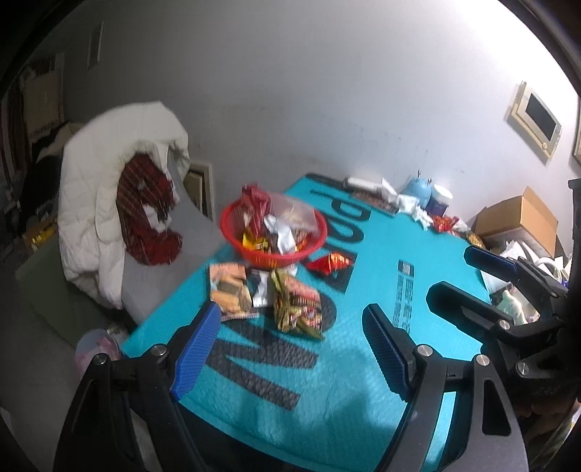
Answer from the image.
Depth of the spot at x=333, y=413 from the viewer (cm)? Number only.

20.0

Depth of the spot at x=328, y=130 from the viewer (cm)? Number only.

63.1

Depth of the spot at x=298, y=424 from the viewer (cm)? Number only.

18.6

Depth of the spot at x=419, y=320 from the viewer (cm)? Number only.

31.4

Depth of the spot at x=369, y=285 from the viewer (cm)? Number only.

36.2

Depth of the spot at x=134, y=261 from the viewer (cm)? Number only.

63.0

